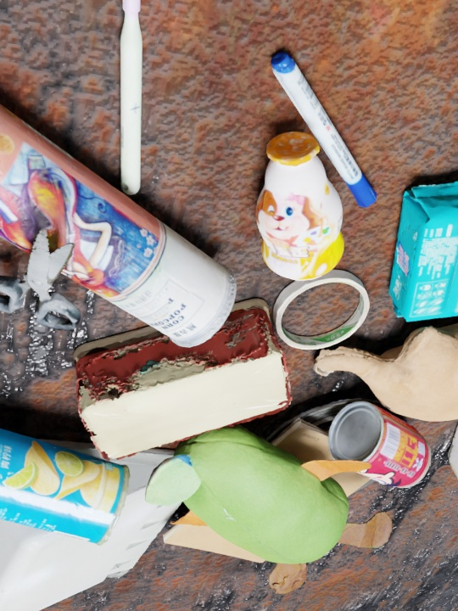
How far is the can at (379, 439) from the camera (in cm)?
77.2
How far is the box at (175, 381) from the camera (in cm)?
64.7
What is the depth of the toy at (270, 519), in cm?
73.5
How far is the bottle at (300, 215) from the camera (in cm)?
56.2
